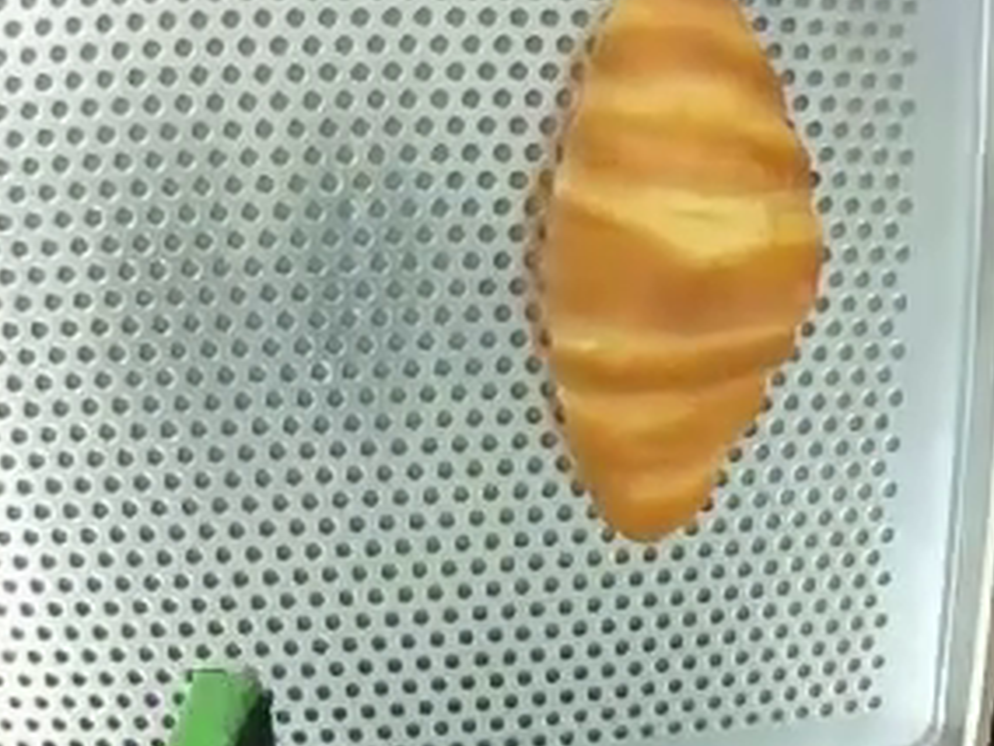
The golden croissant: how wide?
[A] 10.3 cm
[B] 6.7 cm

[B]

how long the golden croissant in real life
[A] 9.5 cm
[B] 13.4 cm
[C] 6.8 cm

[B]

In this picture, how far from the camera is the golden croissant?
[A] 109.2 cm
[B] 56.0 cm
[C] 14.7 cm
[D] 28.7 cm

[D]

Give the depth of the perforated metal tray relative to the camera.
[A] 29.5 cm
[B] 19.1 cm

[A]

